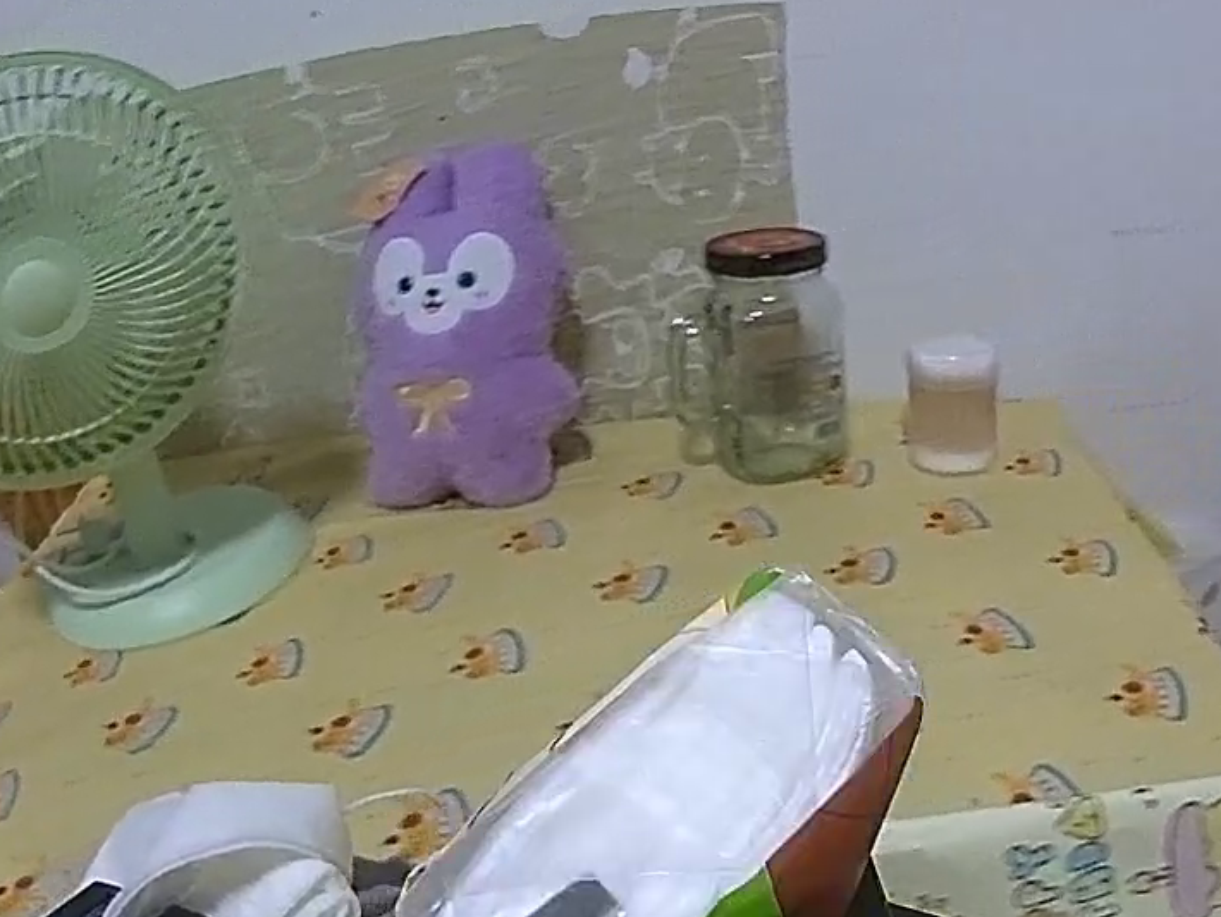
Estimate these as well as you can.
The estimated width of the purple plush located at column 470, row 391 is 12 cm.
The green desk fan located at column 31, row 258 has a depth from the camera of 40 cm.
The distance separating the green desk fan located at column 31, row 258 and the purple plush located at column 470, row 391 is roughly 27 cm.
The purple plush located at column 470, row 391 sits 61 cm from the camera.
